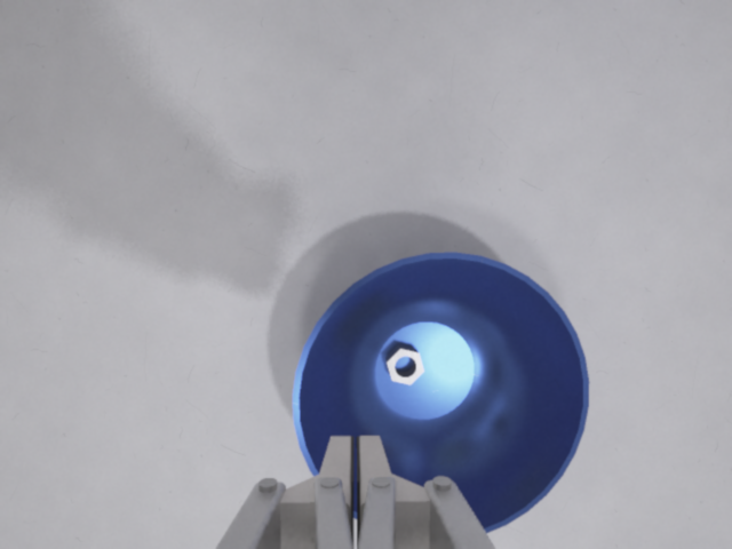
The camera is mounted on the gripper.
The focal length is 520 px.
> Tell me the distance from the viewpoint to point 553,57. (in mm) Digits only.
295
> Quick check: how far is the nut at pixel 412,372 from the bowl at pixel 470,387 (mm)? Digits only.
39
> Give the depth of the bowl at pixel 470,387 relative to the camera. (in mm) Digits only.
309
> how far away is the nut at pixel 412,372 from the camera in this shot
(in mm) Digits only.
299
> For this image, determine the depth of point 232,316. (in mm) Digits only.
299
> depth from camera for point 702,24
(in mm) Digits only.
298
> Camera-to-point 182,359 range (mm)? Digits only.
300
